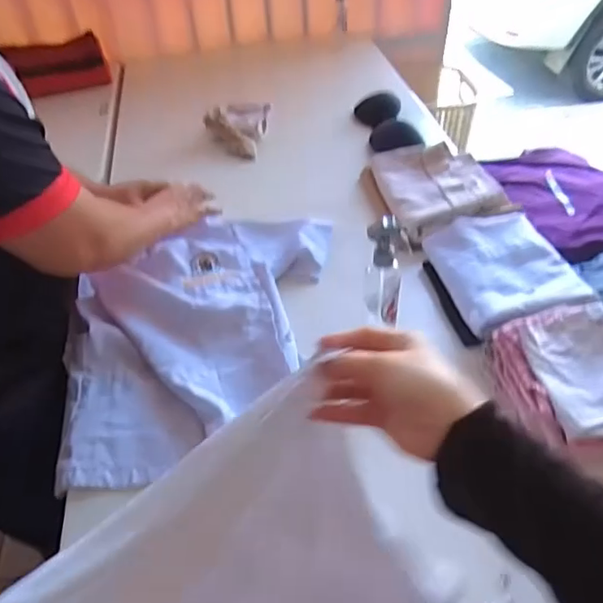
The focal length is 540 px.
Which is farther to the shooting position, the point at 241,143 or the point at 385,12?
the point at 385,12

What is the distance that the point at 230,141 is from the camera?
120.1cm

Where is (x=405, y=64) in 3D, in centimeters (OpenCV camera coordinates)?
(34.9, -79.9, 182.3)

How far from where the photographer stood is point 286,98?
1851mm

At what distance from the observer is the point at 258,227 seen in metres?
1.025

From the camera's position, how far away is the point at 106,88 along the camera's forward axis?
1483mm

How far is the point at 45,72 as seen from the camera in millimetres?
1343

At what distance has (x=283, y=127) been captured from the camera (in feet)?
4.155

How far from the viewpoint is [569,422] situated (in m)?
0.618

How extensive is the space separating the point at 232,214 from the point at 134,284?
1.307ft

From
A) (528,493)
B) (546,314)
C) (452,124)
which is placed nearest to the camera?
(528,493)

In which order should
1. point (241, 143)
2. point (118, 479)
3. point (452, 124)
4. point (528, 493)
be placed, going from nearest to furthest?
point (528, 493)
point (118, 479)
point (241, 143)
point (452, 124)

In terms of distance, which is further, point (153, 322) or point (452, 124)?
point (452, 124)

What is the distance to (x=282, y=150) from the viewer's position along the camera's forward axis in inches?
48.61

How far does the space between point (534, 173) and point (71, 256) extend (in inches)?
50.93

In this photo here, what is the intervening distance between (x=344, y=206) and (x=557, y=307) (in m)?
0.592

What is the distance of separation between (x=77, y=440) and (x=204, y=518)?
388mm

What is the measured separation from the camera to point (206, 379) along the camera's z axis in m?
0.762

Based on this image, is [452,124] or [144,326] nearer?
[144,326]

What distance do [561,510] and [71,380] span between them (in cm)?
67.3

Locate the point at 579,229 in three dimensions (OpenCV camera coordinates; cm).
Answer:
(68.8, -17.8, 134.1)

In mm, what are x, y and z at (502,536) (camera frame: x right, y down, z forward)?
(112, 131, 302)

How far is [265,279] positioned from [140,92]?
1.163 metres
